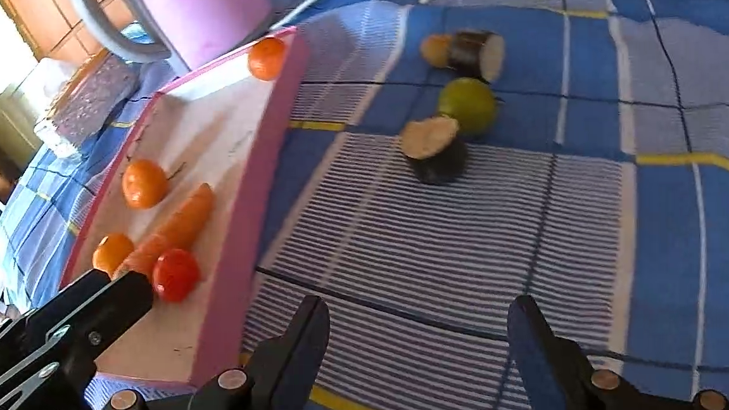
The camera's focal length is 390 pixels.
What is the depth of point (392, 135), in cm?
23.6
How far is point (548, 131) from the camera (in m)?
0.210
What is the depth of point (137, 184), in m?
0.238
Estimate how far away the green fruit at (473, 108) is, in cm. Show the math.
True size ≈ 3.4 cm
Endpoints: (445, 85), (492, 124)
Size in the image = √((492 - 445)² + (124 - 85)²) = 61 px
Distance from the camera = focal length · true size / size in the image = 390 · 3.4 / 61 = 21.7 cm
